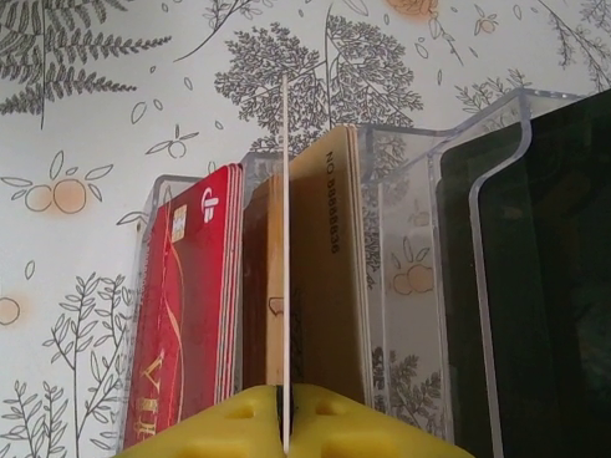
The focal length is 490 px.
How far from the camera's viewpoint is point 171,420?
12.1 centimetres

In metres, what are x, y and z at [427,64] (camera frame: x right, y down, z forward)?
(0.056, -0.076, 0.227)

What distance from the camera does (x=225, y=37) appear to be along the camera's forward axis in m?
0.202

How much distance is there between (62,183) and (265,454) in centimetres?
13.6

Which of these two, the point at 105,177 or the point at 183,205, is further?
the point at 105,177

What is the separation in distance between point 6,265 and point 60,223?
0.84 inches

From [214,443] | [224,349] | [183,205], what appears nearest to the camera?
[214,443]

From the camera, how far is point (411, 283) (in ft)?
0.623

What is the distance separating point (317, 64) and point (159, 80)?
6.8 centimetres

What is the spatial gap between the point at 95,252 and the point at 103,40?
0.087 m

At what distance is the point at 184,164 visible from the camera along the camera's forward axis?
0.180m

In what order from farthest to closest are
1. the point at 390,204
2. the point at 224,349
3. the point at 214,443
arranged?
1. the point at 390,204
2. the point at 224,349
3. the point at 214,443

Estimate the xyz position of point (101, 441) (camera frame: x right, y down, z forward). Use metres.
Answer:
(-0.063, 0.065, 0.145)

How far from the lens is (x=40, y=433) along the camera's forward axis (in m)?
0.141

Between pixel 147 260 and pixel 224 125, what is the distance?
0.064 m

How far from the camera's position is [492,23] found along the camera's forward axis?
0.247 meters

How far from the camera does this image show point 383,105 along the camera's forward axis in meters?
0.213

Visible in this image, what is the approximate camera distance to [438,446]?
2.69 inches

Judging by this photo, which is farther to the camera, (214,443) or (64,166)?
(64,166)

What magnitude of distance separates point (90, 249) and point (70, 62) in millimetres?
75

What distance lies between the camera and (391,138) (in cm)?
20.9

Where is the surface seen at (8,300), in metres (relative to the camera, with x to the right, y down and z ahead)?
(-0.095, 0.023, 0.150)

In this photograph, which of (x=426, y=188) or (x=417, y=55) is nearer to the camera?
(x=426, y=188)
